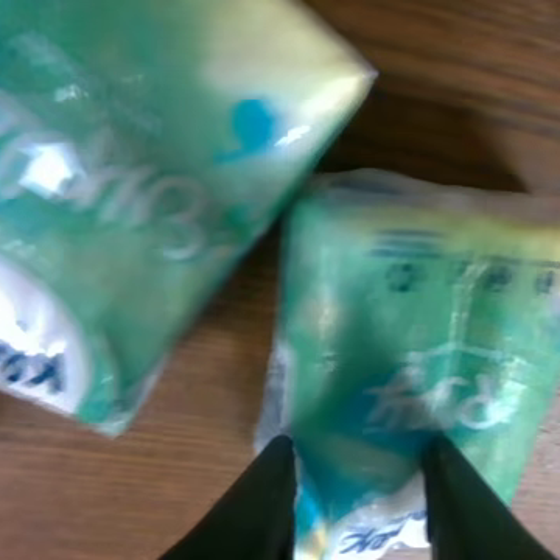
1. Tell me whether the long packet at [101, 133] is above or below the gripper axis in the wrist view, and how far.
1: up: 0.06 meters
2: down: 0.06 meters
1
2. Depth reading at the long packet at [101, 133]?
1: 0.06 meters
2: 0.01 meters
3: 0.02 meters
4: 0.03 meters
1
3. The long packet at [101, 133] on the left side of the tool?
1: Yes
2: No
1
